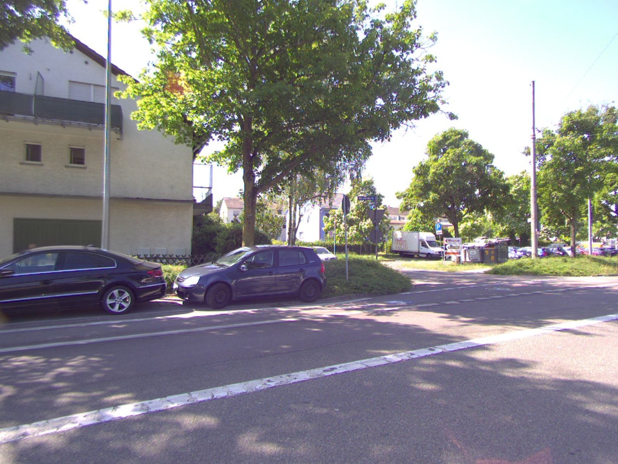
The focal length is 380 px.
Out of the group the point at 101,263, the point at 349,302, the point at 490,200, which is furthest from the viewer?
the point at 490,200

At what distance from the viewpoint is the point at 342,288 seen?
1163cm

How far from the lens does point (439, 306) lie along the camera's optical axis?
8.78m

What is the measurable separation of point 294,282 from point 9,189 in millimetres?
12178

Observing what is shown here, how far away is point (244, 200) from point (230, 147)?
2.30m

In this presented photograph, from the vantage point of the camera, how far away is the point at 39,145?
15868 mm

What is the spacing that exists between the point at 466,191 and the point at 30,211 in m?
27.5

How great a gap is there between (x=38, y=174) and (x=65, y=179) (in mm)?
968

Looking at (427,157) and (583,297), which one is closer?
(583,297)

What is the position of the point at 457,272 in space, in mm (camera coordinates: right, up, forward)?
(7451, -1964, 19314)

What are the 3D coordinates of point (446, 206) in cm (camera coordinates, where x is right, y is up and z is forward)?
(1068, 189, 2994)

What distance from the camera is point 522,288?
12540 mm

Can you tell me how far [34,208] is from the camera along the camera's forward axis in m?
15.8

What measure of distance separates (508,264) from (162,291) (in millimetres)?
19441

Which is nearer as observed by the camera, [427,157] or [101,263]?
[101,263]

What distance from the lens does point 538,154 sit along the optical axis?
82.6 feet

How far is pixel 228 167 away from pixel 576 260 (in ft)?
64.5

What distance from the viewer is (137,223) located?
1738 cm

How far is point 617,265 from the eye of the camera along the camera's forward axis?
22231mm

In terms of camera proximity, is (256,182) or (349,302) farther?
(256,182)

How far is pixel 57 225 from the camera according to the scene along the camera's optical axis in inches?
632

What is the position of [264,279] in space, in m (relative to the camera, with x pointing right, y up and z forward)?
(-1.14, -1.17, 9.86)

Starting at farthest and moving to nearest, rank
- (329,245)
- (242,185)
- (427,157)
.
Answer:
1. (329,245)
2. (427,157)
3. (242,185)
